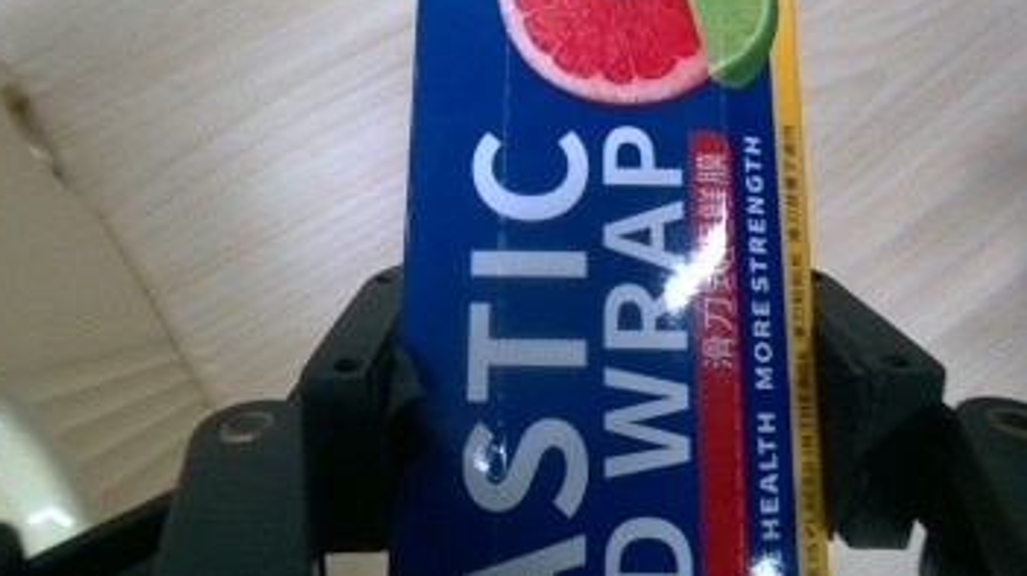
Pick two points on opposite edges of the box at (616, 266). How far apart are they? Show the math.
Physical span ≈ 5.4 cm
Endpoints: (405, 266), (809, 266)
Apparent span = 809 - 405 = 404 px
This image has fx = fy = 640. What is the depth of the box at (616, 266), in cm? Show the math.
Depth = focal length * physical span / apparent span = 640 * 5.4 / 404 = 8.6 cm
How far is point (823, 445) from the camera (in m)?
0.081
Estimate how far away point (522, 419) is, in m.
0.080
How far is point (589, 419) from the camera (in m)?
0.080
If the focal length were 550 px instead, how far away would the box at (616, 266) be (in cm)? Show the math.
Depth = focal length * physical span / apparent span = 550 * 5.4 / 404 = 7.4 cm
